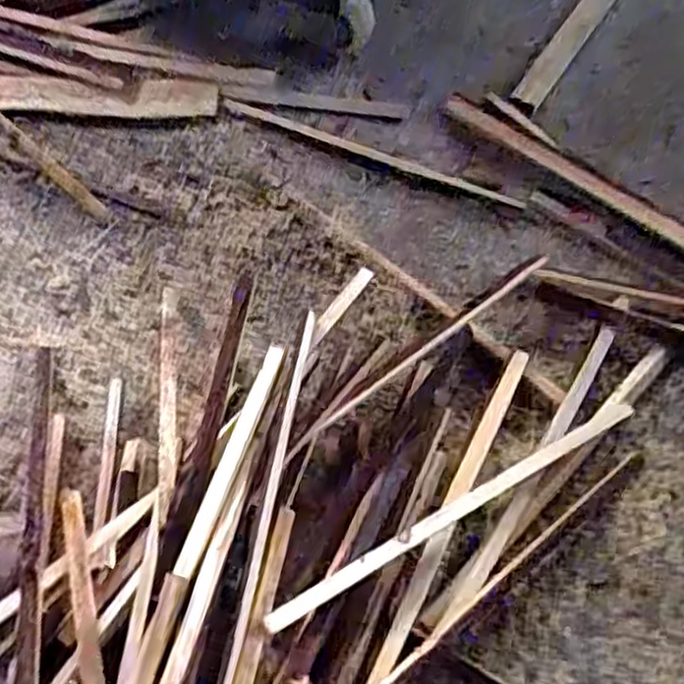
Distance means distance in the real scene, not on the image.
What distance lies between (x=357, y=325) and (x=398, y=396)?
0.107 meters

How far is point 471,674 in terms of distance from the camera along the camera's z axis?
2.527ft

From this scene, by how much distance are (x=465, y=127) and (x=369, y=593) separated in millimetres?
682

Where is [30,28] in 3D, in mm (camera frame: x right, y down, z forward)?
(-481, -484, 1101)

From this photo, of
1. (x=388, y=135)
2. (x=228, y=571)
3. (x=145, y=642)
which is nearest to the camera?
(x=145, y=642)

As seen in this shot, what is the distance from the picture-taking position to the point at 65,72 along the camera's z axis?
106.5 cm

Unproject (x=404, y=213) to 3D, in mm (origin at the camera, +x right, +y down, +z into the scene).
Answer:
(87, -180, 1032)

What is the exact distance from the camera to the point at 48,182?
1018mm

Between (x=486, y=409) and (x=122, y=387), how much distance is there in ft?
1.456

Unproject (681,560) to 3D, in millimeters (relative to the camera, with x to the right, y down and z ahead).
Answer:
(384, 247, 872)

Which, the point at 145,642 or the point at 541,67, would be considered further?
the point at 541,67

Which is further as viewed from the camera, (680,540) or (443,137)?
(443,137)

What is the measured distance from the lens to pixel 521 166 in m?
1.087

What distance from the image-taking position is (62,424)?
0.853 meters

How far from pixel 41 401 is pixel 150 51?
544 millimetres

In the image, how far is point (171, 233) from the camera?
0.998 metres

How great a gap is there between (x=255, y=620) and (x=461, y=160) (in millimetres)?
696

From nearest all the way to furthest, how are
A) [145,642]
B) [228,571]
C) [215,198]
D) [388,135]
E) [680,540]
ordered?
1. [145,642]
2. [228,571]
3. [680,540]
4. [215,198]
5. [388,135]

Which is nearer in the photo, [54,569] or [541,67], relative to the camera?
[54,569]

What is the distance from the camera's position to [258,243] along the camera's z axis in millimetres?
986

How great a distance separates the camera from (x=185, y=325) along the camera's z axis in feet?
3.062

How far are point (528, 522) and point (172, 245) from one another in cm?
56.8

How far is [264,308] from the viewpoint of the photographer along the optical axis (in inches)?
37.77
